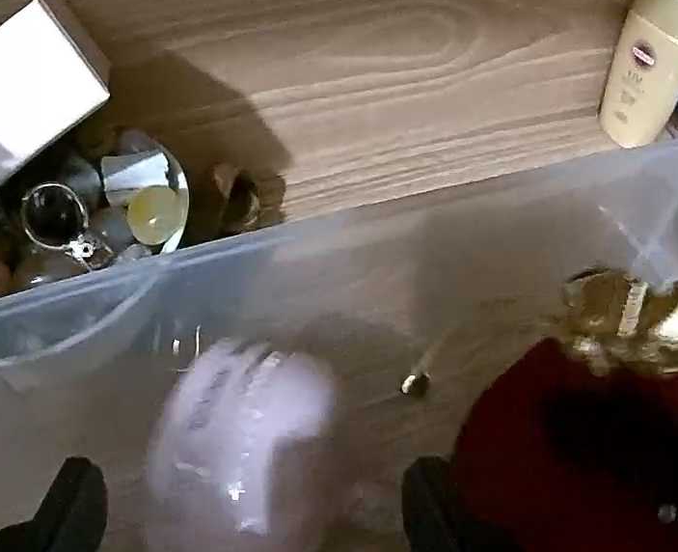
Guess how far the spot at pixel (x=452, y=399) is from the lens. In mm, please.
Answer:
The depth is 198 millimetres.
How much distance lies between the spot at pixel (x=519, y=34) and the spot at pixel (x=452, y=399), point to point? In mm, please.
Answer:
The distance is about 190 millimetres.
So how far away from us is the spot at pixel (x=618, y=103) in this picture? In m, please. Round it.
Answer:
0.31 metres, roughly.
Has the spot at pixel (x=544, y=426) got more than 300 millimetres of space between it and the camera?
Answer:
no
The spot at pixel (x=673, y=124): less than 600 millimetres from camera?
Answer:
yes
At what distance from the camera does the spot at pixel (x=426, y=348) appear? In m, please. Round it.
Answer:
That's 0.21 metres.
